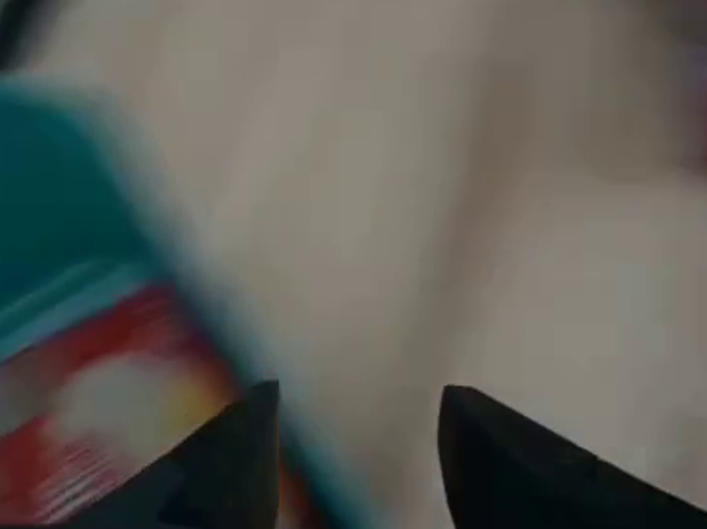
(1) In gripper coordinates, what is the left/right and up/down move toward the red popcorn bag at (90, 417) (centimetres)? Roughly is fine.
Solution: Move 11 centimetres to the left and 8 centimetres down.
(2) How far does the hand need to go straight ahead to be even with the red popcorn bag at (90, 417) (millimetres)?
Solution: It's 141 millimetres.
